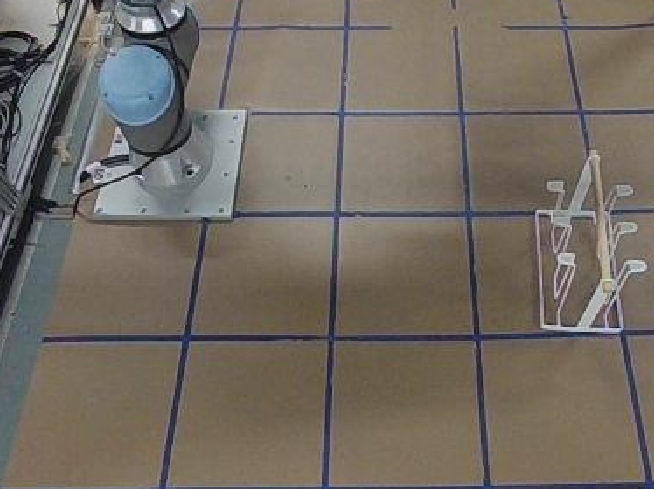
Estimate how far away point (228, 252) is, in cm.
114.3
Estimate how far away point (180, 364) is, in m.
1.041
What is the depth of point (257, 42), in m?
1.393
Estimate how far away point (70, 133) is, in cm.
229.6
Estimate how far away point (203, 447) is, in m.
0.976
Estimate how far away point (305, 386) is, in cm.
102.1
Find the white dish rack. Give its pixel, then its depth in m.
(584, 278), 1.107 m
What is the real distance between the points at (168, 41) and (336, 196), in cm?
38.7
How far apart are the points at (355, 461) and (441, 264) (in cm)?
35.9
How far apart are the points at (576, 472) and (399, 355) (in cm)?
31.9
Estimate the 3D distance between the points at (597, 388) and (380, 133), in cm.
62.1
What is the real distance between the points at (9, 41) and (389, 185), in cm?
188.2
